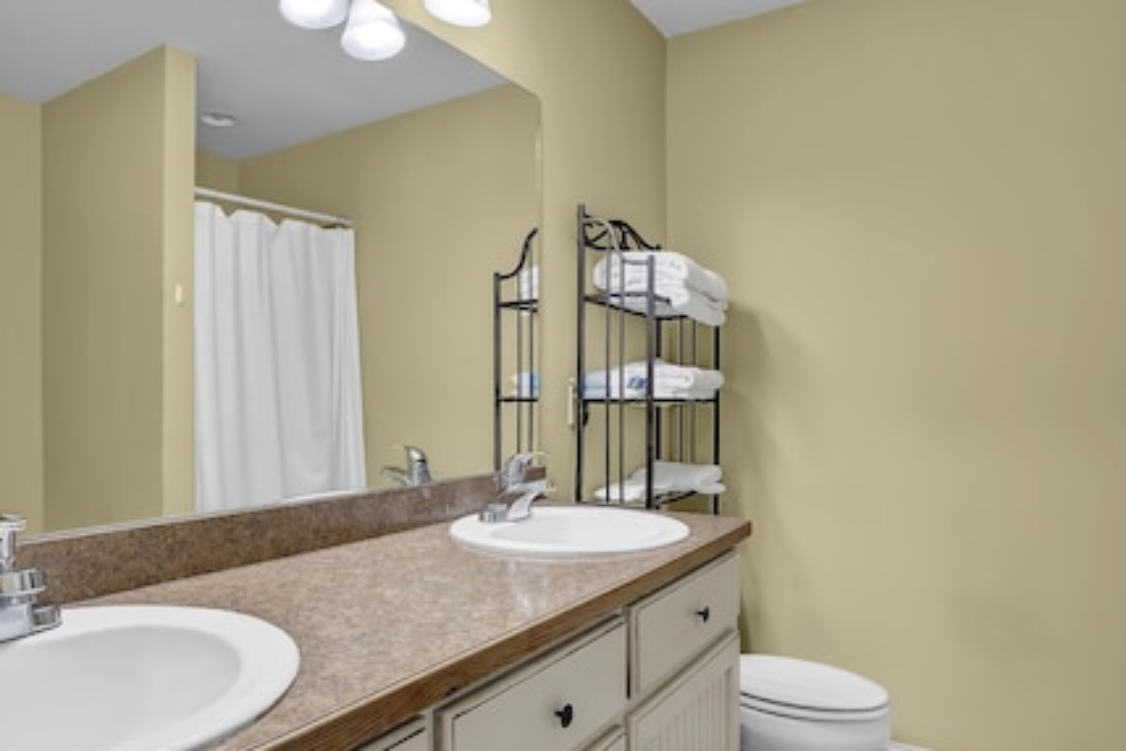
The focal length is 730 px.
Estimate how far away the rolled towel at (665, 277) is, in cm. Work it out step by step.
Edge pixels: (594, 267), (725, 282)
Physical size ≈ 36.1 cm
Size in pixels = √((725 − 594)² + (282 − 267)²) = 132 px
Distance from the camera = focal length × physical size ÷ size in pixels = 730 × 36.1 ÷ 132 = 199.6 cm
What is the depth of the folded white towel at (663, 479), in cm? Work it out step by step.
Edge pixels: (592, 494), (722, 483)
Physical size ≈ 38.8 cm
Size in pixels = √((722 − 592)² + (494 − 483)²) = 130 px
Distance from the camera = focal length × physical size ÷ size in pixels = 730 × 38.8 ÷ 130 = 217.9 cm
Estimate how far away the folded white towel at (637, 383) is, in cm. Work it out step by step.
Edge pixels: (582, 380), (724, 380)
Physical size ≈ 39.6 cm
Size in pixels = 724 − 582 = 142 px
Distance from the camera = focal length × physical size ÷ size in pixels = 730 × 39.6 ÷ 142 = 203.6 cm
